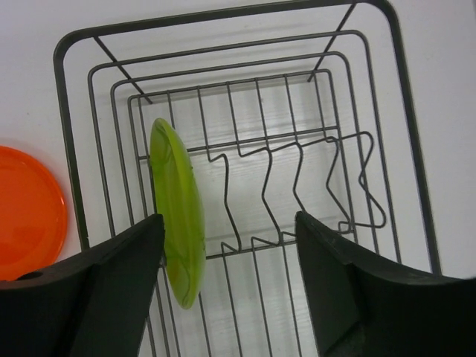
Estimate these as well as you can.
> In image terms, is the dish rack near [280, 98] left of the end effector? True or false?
False
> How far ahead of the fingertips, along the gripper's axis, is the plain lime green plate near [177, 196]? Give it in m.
Roughly 0.031 m
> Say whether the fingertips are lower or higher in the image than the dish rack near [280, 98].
Lower
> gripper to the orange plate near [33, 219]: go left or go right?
Left
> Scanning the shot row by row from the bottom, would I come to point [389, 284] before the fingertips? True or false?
True
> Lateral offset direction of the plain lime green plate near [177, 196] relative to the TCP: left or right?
Left
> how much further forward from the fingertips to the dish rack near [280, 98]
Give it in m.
Roughly 0.195 m
